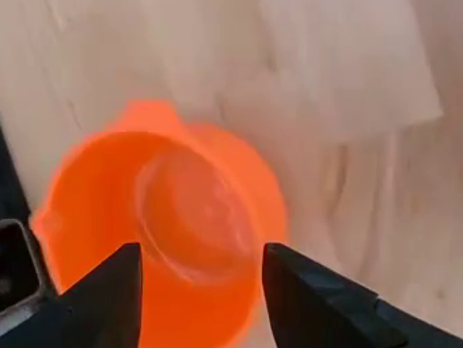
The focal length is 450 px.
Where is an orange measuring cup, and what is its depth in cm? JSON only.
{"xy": [164, 185], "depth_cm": 18.4}
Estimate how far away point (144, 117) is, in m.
0.139
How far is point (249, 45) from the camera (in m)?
0.168
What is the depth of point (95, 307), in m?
0.071
